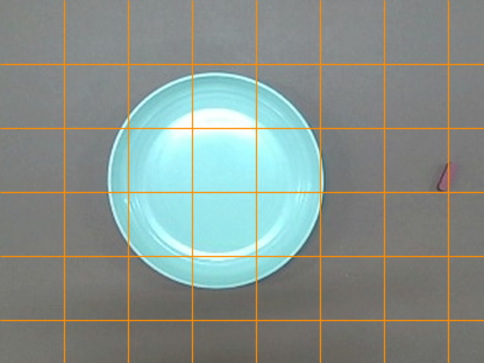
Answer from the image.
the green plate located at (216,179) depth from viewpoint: 58 cm.
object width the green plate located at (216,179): 20 cm.
